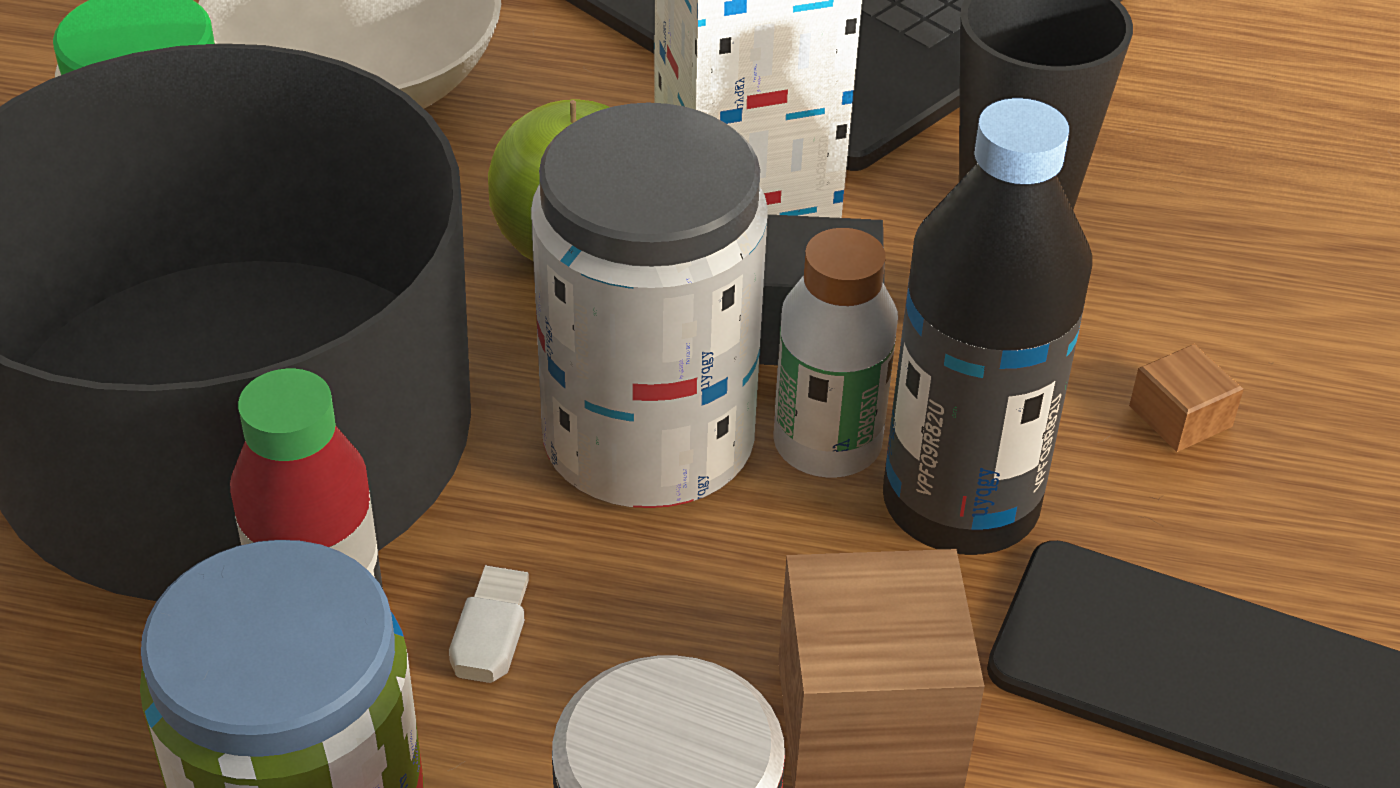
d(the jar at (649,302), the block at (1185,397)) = 23.8 cm
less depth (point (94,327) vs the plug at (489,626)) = the plug at (489,626)
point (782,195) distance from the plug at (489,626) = 24.2 cm
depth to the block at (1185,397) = 81.3 cm
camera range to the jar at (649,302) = 71.2 cm
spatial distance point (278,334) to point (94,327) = 7.8 cm
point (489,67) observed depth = 100.3 cm
